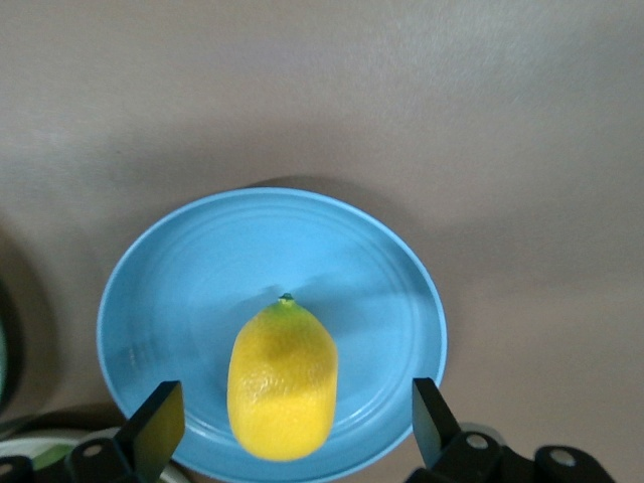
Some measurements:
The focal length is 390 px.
With the camera held level facing south, which way from centre lies the blue plate at pixel <219, 259>, west or east? -> East
Taking min over x of the image's centre point and the blue plate at pixel <219, 259>, which would be picked, the centre or the object? -> The object
